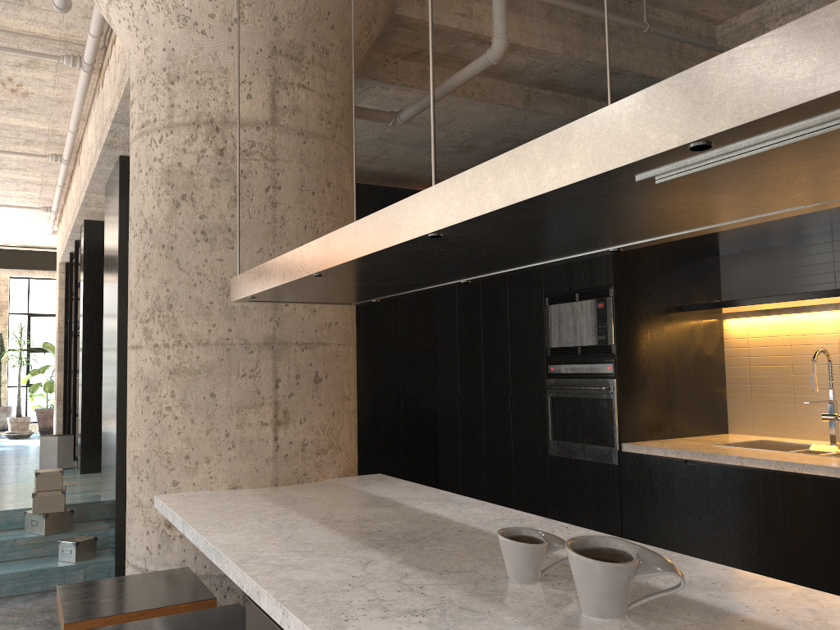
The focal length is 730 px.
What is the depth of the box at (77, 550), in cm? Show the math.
Opposite edges: (58, 549), (96, 549)
Physical span ≈ 26.9 cm
Span in pixels = 96 - 58 = 38 px
Distance = focal length × physical span / span in pixels = 730 × 26.9 / 38 = 516.8 cm
